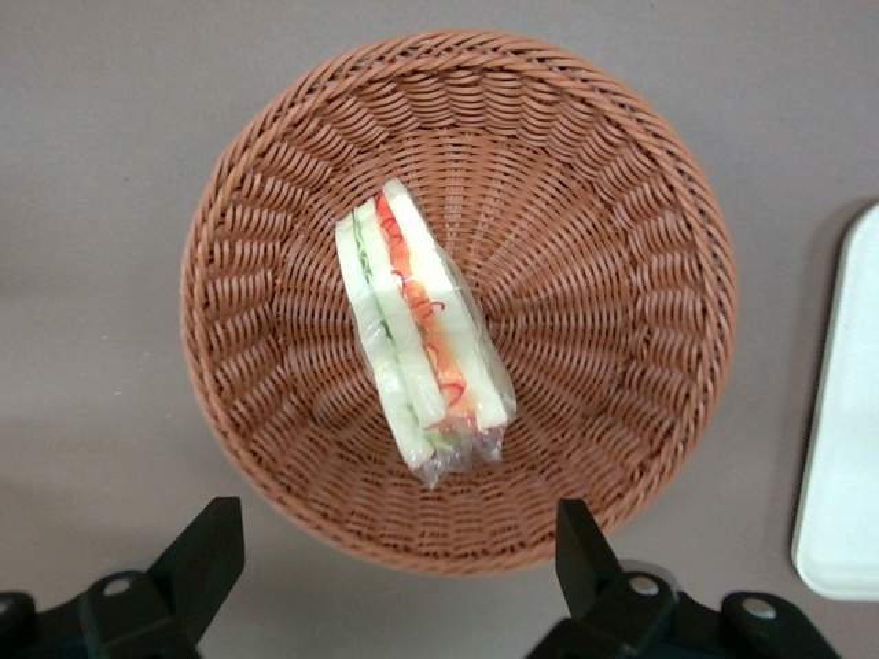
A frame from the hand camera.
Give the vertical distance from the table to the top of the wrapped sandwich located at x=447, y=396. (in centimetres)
It reaches 12.6cm.
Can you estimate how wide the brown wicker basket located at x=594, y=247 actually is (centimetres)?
28.7cm or so.
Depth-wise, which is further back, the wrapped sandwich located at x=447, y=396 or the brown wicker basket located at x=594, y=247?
The brown wicker basket lies farther out.
